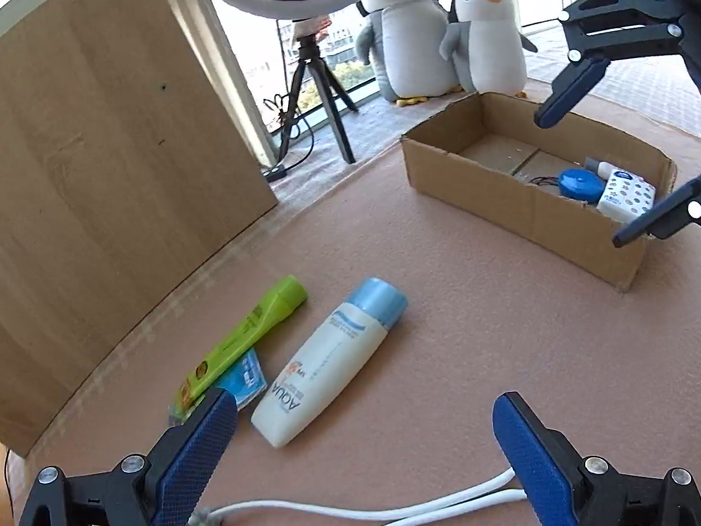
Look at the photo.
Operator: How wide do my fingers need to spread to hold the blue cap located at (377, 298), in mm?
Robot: 37 millimeters.
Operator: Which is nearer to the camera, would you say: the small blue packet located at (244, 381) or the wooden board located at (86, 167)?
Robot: The small blue packet.
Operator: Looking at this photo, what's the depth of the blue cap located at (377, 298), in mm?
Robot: 251 millimeters.
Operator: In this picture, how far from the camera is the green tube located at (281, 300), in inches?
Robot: 11.2 inches.
